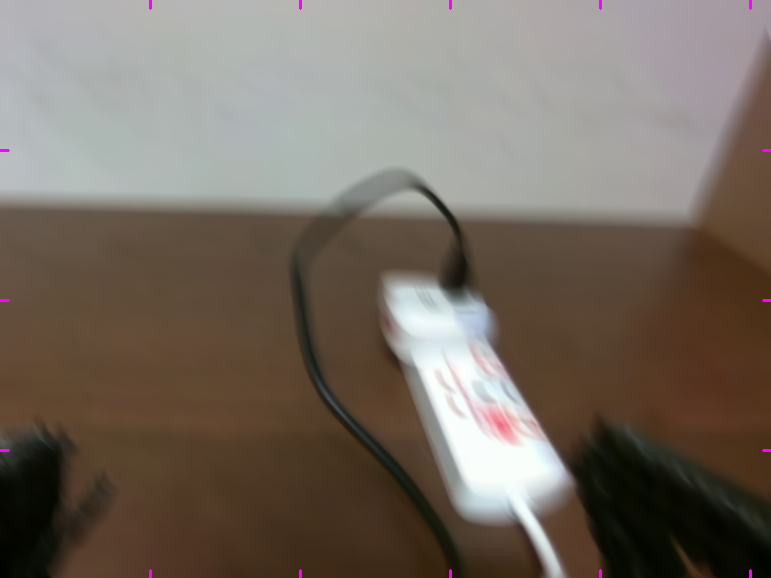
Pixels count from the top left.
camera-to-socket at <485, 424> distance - 30.1cm.
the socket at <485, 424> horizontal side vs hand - Right.
